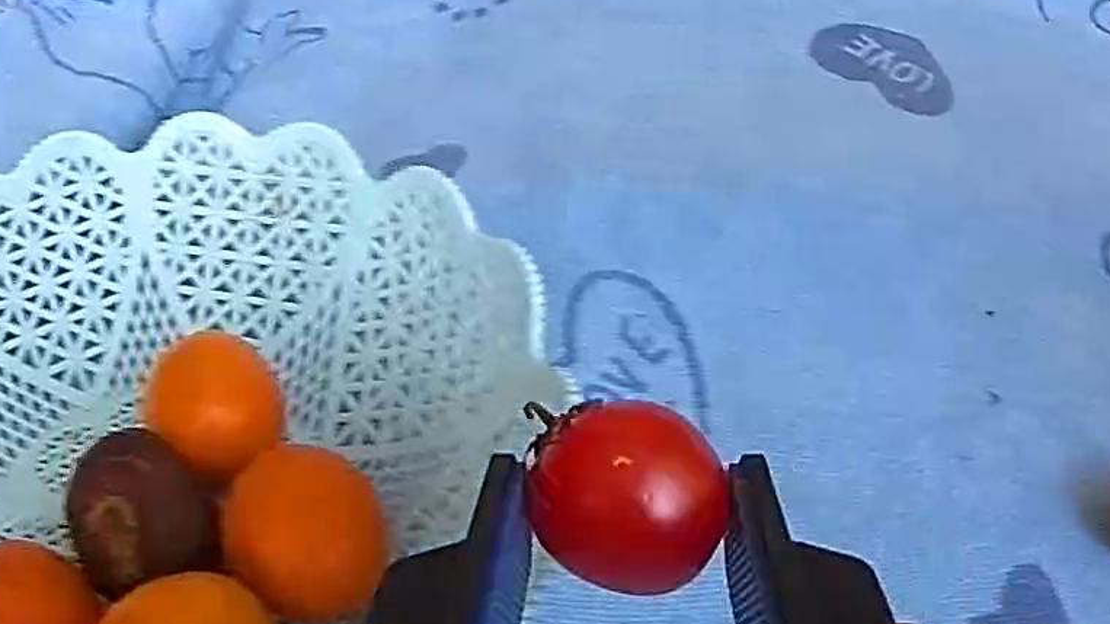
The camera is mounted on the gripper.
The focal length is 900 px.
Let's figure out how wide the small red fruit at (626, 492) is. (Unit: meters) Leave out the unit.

0.026

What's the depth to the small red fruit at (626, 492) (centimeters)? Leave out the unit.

10.9

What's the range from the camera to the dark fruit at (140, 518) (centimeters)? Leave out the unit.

16.9

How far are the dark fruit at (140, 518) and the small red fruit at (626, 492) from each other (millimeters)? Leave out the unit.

124

